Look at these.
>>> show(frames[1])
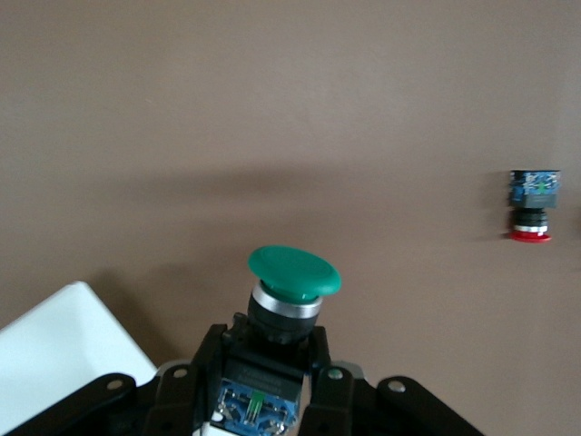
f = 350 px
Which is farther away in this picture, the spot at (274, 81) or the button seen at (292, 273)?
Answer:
The spot at (274, 81) sits farther back.
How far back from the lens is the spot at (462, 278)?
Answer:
Approximately 0.416 m.
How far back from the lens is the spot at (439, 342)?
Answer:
0.436 m, roughly.
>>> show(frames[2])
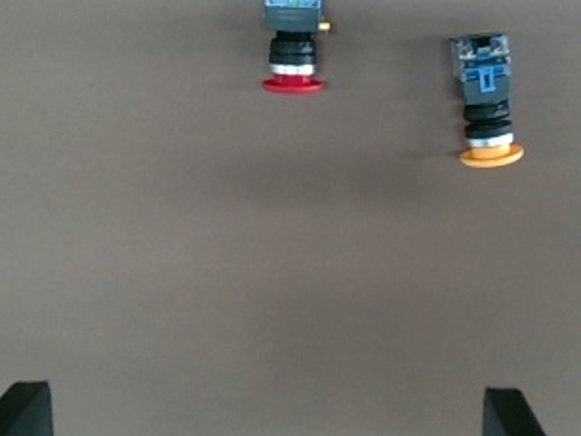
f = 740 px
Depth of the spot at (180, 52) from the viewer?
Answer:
That's 0.468 m.
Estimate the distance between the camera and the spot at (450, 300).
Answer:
0.526 m from the camera.
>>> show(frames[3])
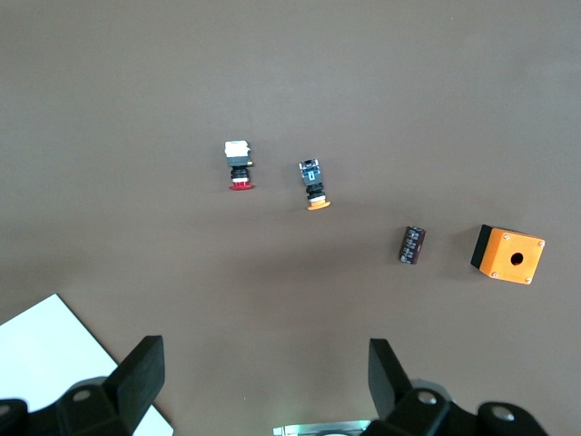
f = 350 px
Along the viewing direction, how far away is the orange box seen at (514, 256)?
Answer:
It's roughly 0.573 m from the lens.
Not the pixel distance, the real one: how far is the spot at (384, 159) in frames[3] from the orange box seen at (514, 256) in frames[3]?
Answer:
I get 0.266 m.
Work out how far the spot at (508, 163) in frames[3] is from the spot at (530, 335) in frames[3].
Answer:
~0.336 m
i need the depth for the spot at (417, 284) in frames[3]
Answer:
The depth is 0.640 m.
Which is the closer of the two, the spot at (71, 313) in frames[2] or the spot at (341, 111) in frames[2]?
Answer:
It's the spot at (341, 111) in frames[2].
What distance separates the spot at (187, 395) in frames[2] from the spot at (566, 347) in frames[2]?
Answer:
~0.280 m
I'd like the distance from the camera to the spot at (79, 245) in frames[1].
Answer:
Looks like 0.402 m.
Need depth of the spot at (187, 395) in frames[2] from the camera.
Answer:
Roughly 0.571 m.
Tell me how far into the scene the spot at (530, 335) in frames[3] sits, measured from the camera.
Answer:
I'd say 0.663 m.
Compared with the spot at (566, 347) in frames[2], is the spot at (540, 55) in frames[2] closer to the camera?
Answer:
Yes
